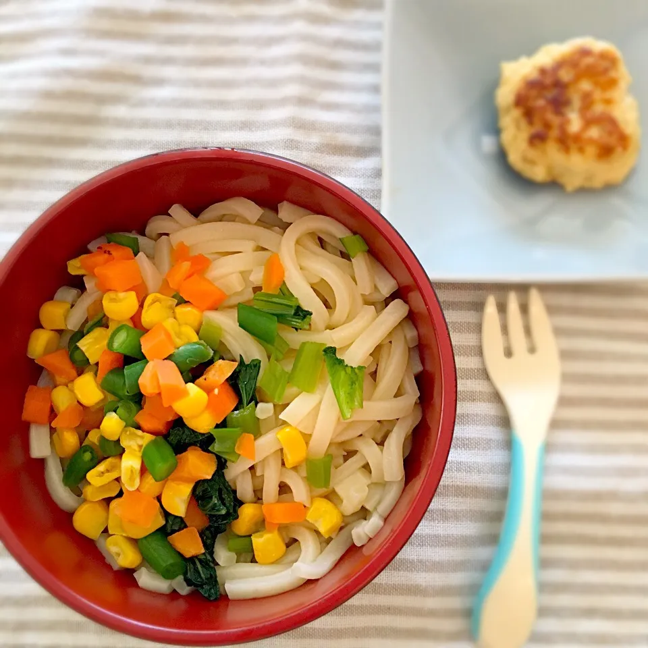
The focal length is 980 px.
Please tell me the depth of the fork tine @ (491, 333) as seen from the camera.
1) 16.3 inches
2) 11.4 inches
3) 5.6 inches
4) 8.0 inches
2
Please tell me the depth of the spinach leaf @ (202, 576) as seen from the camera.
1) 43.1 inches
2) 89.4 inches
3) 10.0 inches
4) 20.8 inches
3
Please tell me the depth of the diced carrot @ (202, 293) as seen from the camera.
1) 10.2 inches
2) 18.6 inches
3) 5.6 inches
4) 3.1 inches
1
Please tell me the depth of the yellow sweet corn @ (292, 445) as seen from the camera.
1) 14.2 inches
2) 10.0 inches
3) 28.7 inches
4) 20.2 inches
2
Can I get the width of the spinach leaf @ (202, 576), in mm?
8 millimetres
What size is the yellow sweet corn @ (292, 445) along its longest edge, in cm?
1.1 centimetres
